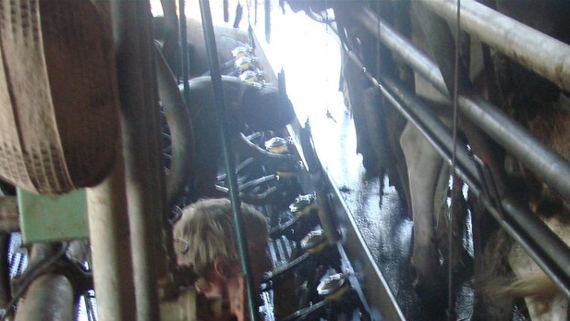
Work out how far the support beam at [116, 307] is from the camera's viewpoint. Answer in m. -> About 2.44 meters from the camera.
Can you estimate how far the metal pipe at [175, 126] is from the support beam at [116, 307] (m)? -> About 0.79 meters apart.
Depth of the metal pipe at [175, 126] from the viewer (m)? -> It's roughly 3.09 meters from the lens.
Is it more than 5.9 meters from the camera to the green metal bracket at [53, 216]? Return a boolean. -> False
